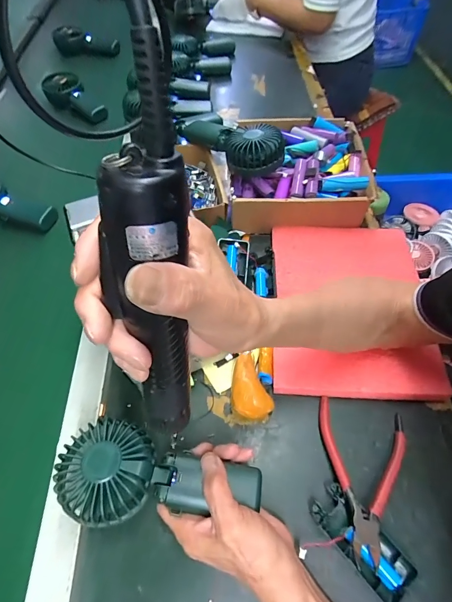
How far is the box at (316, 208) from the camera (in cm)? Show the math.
Edge pixels: (233, 199), (374, 199)
Physical size parallel to the image plane ≈ 22.8 cm
Apparent size = 374 - 233 = 141 px
Focal length ≈ 330 px
Depth = focal length × physical size / apparent size = 330 × 22.8 / 141 = 53.4 cm
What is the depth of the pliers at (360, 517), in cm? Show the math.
Edge pixels: (319, 403), (360, 559)
Physical size parallel to the image plane ≈ 16.2 cm
Apparent size = √((360 - 319)² + (559 - 403)²) = 161 px
Depth = focal length × physical size / apparent size = 330 × 16.2 / 161 = 33.2 cm
